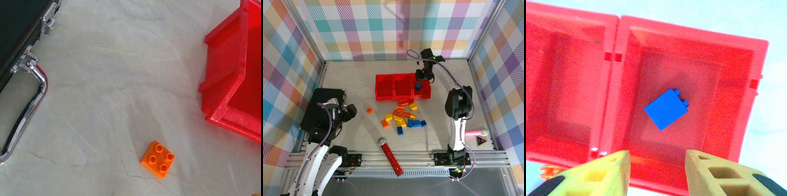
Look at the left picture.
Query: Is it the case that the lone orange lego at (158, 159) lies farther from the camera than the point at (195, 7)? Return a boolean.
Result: False
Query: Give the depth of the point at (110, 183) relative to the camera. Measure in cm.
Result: 26.7 centimetres.
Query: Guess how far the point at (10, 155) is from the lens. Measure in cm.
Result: 23.5 centimetres.
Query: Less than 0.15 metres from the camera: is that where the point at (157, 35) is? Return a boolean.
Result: False
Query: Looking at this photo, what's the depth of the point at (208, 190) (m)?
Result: 0.315 metres.
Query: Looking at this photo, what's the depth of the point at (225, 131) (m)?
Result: 0.363 metres.
